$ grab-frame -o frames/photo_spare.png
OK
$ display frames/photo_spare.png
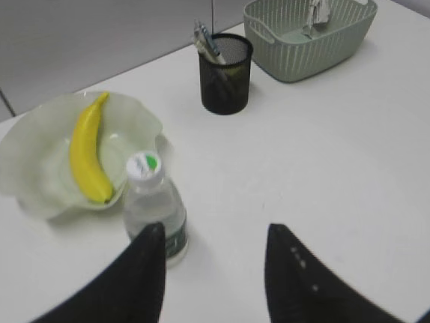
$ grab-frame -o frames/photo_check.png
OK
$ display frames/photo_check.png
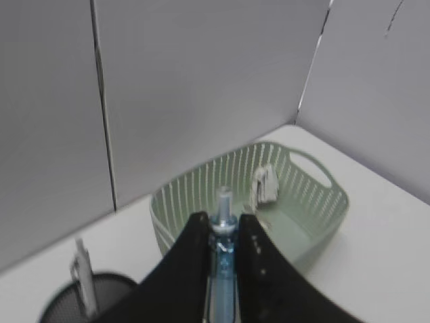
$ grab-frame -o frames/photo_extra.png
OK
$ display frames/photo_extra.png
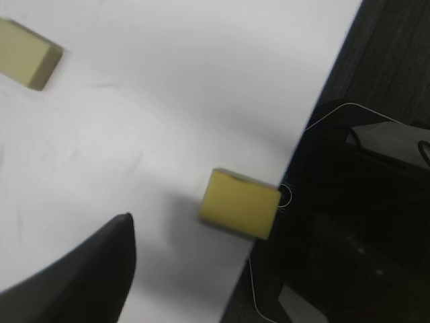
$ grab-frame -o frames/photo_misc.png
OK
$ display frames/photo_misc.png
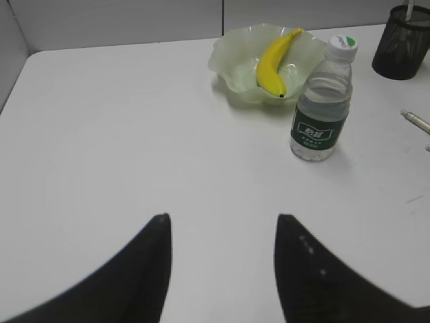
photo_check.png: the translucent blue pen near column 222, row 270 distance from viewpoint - 10.1 centimeters
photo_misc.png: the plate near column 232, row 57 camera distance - 60.5 centimeters
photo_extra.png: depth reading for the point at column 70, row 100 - 15.3 centimeters
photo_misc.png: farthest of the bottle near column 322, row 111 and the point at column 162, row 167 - The point at column 162, row 167
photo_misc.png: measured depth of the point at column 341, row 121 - 41.5 centimeters
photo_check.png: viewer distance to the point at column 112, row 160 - 41.3 centimeters
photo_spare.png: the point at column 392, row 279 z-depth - 42.4 centimeters
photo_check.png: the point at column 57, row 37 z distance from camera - 29.2 centimeters
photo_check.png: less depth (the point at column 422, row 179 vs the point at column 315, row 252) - The point at column 315, row 252
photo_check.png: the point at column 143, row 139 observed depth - 42.8 centimeters
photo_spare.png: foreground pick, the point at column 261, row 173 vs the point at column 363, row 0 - The point at column 261, row 173
